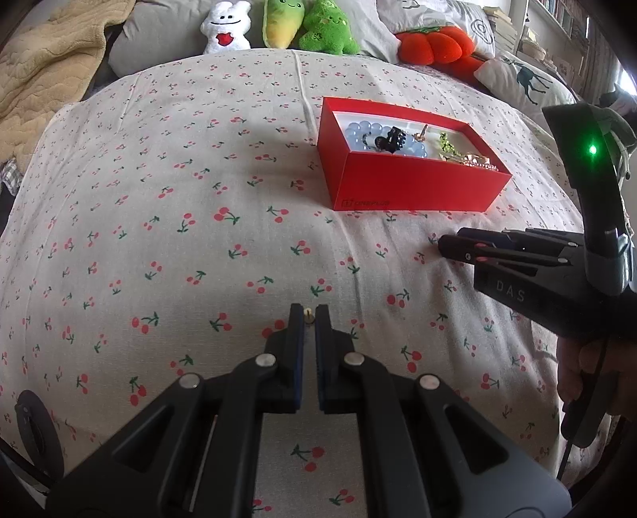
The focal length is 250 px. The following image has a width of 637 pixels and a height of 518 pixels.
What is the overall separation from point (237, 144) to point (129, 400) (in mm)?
230

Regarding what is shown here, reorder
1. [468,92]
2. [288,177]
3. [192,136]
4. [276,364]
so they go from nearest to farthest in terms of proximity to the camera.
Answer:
1. [276,364]
2. [288,177]
3. [192,136]
4. [468,92]

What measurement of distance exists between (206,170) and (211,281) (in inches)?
4.20

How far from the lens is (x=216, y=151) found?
0.210 meters

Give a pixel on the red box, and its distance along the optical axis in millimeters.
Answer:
(414, 187), 174 millimeters

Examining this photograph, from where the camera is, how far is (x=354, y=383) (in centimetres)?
6.7

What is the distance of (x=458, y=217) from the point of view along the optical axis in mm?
200

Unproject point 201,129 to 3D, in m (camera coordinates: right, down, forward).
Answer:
(-0.118, -0.135, 0.230)

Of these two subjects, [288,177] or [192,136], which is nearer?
[288,177]

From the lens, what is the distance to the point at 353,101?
0.195 meters

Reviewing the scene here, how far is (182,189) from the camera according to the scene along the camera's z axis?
176mm

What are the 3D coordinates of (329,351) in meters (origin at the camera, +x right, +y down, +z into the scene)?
(0.007, 0.034, 0.078)

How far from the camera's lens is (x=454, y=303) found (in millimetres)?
146

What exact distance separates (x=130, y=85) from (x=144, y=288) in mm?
417

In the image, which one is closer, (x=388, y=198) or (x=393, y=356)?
(x=393, y=356)

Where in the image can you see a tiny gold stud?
[307, 312]

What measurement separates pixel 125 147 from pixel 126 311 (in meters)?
0.224

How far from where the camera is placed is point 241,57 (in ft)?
1.041

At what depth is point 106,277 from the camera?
5.02 inches
